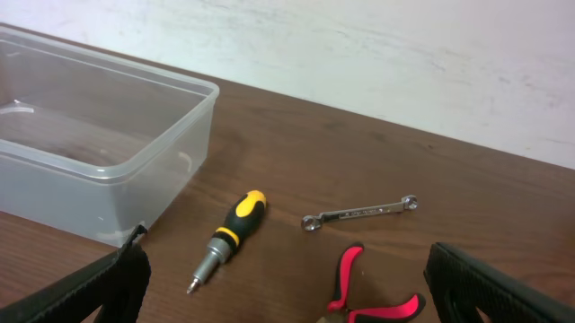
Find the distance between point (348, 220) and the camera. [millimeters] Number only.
339
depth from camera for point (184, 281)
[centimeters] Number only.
24.3
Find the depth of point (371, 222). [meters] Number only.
0.342
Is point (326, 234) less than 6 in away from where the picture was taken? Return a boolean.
False
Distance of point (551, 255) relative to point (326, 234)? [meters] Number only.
0.284
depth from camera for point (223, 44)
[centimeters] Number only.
54.8
